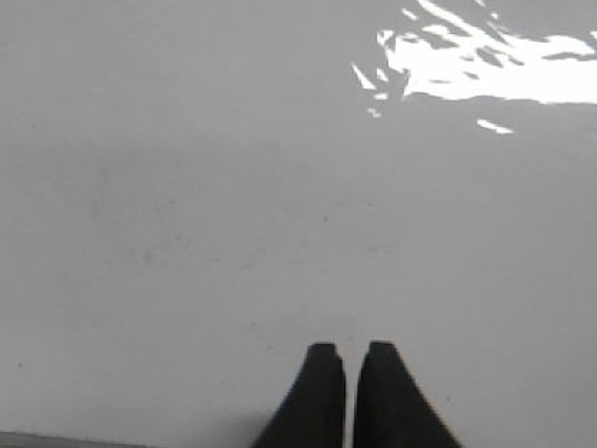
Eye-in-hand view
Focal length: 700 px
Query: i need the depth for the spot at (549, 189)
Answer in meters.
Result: 0.169 meters
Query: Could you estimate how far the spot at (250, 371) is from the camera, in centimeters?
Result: 16.5 centimeters
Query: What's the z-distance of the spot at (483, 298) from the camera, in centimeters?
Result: 16.8 centimeters
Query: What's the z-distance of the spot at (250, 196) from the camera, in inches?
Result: 6.7 inches
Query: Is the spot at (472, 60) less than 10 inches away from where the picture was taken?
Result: yes
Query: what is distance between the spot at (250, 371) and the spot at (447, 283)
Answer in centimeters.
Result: 5.1 centimeters
